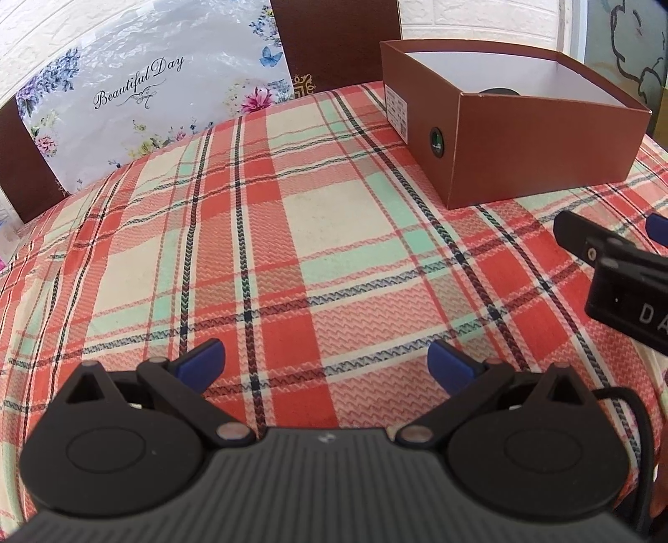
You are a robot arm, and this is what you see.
Find which of the brown open box at x=522, y=142 and the spot at pixel x=464, y=397 lies farther from the camera.
1: the brown open box at x=522, y=142 2: the spot at pixel x=464, y=397
1

Find which of the spot at pixel x=453, y=413 and the plaid tablecloth at x=292, y=234 lies farther from the camera.
1: the plaid tablecloth at x=292, y=234 2: the spot at pixel x=453, y=413
1

Find which of the spot at pixel x=454, y=211 and the spot at pixel x=527, y=75 lies farther from the camera.
1: the spot at pixel x=527, y=75 2: the spot at pixel x=454, y=211
1

Find which of the spot at pixel x=337, y=140 and the spot at pixel x=444, y=272 lies farther from the camera.
1: the spot at pixel x=444, y=272 2: the spot at pixel x=337, y=140
2

Say how far the plaid tablecloth at x=292, y=234 is from the brown open box at x=522, y=142.
1: 4.2 inches 2: 7.7 inches 3: 14.1 inches
2

Estimate the true distance between the spot at pixel x=83, y=219 and the spot at pixel x=453, y=413.
1: 18.0 inches 2: 12.0 inches 3: 27.0 inches 4: 8.0 inches
1

Estimate the distance that separates the spot at pixel x=527, y=75 and the spot at pixel x=444, y=272.
1: 13.2 inches 2: 8.6 inches 3: 20.5 inches 4: 5.6 inches
1

Report the depth value at the spot at pixel x=83, y=219.
1: 45.4 inches 2: 24.2 inches 3: 6.9 inches 4: 12.9 inches
4

